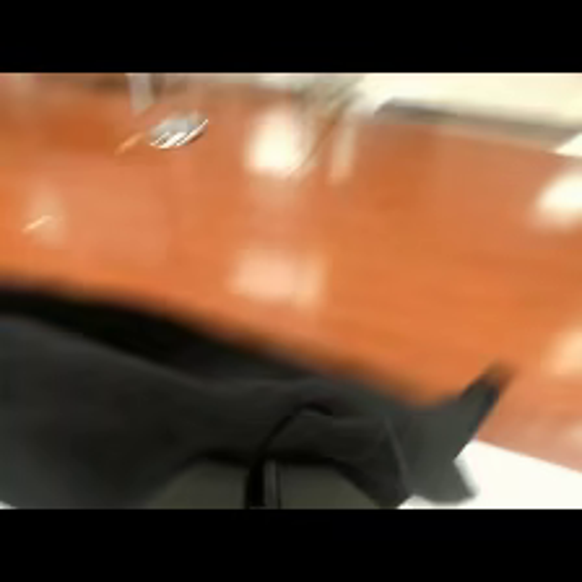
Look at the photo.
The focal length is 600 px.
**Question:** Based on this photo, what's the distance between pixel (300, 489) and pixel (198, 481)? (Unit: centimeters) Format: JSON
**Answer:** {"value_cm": 2.4}

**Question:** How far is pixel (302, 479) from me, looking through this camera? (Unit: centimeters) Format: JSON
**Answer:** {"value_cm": 14.7}

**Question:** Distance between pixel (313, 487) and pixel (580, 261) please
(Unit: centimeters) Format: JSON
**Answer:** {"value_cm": 53.3}

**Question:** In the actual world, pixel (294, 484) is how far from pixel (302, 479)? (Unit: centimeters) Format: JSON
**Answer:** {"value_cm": 0.3}

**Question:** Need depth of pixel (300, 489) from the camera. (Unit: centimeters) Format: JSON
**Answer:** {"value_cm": 14.1}

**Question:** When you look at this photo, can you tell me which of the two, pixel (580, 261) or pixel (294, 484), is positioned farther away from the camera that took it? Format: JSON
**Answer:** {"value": "pixel (580, 261)"}

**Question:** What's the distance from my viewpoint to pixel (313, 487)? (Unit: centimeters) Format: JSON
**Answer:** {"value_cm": 14.1}

